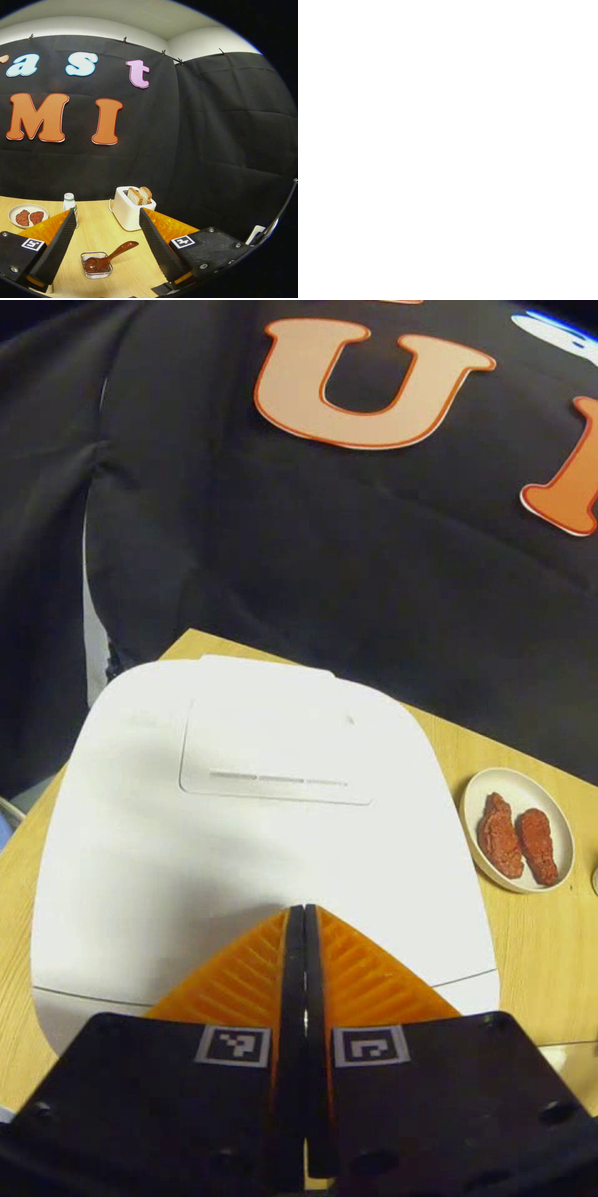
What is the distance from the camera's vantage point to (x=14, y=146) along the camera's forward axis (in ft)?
1.48

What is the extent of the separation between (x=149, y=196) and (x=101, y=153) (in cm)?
43.2

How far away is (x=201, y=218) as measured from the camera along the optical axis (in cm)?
74.0

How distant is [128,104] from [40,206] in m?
0.85

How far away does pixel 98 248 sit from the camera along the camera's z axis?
0.33 m

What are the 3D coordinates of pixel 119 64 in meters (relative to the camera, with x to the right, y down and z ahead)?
(-0.140, -0.654, 0.717)

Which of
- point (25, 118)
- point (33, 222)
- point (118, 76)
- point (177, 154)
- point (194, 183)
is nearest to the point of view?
point (33, 222)

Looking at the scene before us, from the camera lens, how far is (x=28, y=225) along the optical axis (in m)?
0.28

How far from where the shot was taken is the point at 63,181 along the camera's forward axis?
65.0 cm

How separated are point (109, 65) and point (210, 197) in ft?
3.73

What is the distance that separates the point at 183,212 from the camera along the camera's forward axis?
86.8cm

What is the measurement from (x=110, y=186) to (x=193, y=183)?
0.57m

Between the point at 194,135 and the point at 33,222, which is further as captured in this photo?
the point at 194,135

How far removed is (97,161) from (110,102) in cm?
41.6

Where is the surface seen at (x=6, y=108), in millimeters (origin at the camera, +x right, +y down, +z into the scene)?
(-751, -286, 376)

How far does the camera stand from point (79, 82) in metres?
0.60

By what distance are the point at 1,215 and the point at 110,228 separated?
0.55 m

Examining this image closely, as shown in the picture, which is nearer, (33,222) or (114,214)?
(33,222)

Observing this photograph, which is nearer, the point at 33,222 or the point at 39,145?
the point at 33,222

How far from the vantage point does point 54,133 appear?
0.58 metres

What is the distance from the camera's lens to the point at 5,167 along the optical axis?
0.42m

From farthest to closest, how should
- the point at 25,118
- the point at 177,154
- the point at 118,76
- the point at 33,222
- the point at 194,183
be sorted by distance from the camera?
the point at 177,154 > the point at 194,183 > the point at 118,76 > the point at 25,118 > the point at 33,222

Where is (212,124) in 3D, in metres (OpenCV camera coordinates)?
(0.436, -0.179, 0.808)
